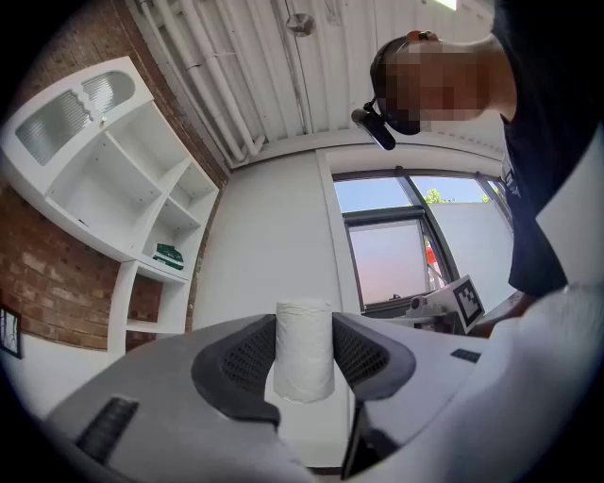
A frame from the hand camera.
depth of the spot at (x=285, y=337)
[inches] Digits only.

3.7

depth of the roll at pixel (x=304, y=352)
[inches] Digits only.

3.4

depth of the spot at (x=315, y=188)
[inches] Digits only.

47.1

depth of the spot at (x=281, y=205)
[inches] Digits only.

46.3

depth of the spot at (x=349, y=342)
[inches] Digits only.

3.1

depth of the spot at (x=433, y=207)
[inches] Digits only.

52.5

